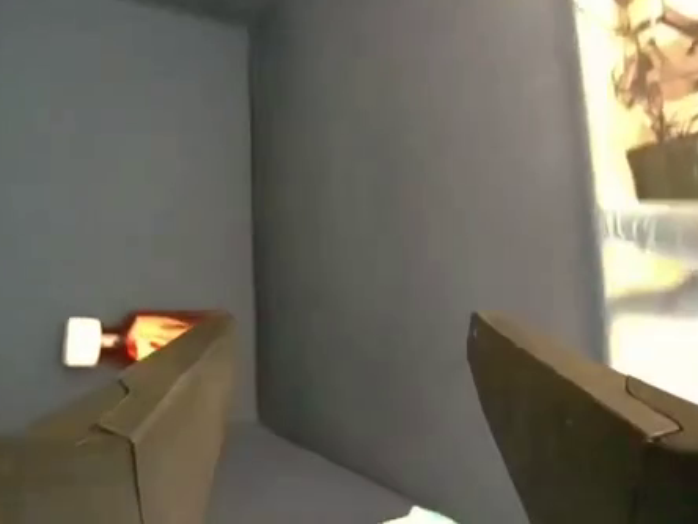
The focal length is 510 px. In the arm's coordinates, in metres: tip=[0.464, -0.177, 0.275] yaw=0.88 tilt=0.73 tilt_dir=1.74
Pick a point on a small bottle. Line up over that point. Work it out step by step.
Small bottle: pixel (126, 335)
Where the gripper would land: (112, 326)
Offset right in the picture ~ 0.009 m
Offset up in the picture ~ -0.006 m
Picture right, in the arm's axes = (cos(yaw), sin(yaw)) = (cos(0.88), sin(0.88)) = (0.637, 0.771)
Picture up, in the arm's axes = (-sin(yaw), cos(yaw)) = (-0.771, 0.637)
Move = offset right * picture right + offset up * picture up = 0.009 * (0.637, 0.771) + (-0.006) * (-0.771, 0.637) = (0.010, 0.003) m
Target = tip + move = (0.464, -0.177) + (0.010, 0.003) = (0.474, -0.174) m
Length of the move = sqrt(0.010**2 + 0.003**2) = 0.010 m
Lined up before the move (within 0.02 m)? 0.010 < 0.02, so yes
